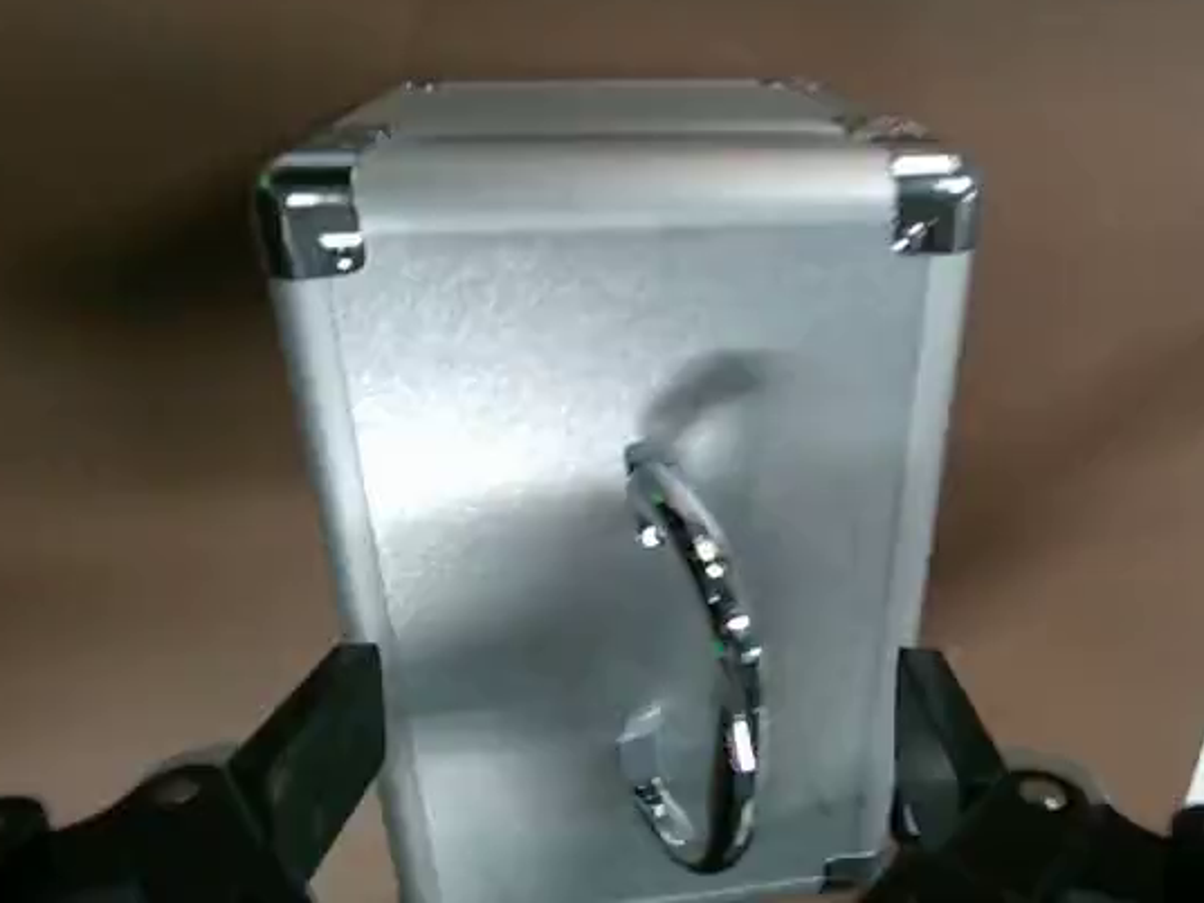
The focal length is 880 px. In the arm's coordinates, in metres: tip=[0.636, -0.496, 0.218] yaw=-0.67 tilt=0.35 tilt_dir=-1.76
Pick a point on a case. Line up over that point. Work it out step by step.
Case: at (555, 499)
Going straight down, the gripper lands at: (618, 484)
Offset right in the picture ≈ -0.015 m
Offset up in the picture ≈ -0.003 m
Picture right, in the arm's axes = (cos(yaw), sin(yaw)) = (cos(-0.67), sin(-0.67)) = (0.784, -0.621)
Picture up, in the arm's axes = (-sin(yaw), cos(yaw)) = (0.621, 0.784)
Move = offset right * picture right + offset up * picture up = -0.015 * (0.784, -0.621) + (-0.003) * (0.621, 0.784) = (-0.014, 0.007) m
New position = tip + move = (0.636, -0.496) + (-0.014, 0.007) = (0.622, -0.489) m
Length of the move = sqrt((-0.014)^2 + 0.007^2) = 0.016 m
Lined up before the move (within 0.02 m)? 0.016 < 0.02, so yes
